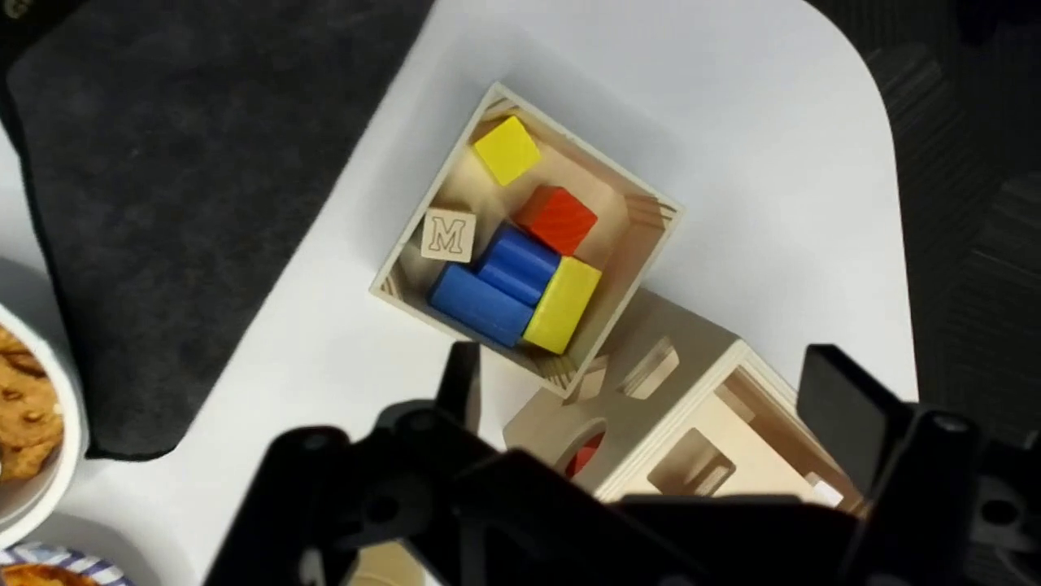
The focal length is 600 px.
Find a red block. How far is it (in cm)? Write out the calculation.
Pixel: (560, 220)
Edges: (540, 240), (574, 195)
Span in the image = sqrt((574 - 540)^2 + (240 - 195)^2) = 56 px
Actual span: about 3.2 cm
Depth = focal length * actual span / span in the image = 600 * 3.2 / 56 = 34.3 cm
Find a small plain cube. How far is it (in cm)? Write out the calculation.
Pixel: (447, 234)
Edges: (423, 232), (474, 237)
Span in the image = sqrt((474 - 423)^2 + (237 - 232)^2) = 51 px
Actual span: about 3.0 cm
Depth = focal length * actual span / span in the image = 600 * 3.0 / 51 = 35.3 cm
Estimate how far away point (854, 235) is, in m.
0.43
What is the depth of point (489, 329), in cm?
36.9
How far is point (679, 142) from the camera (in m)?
0.40
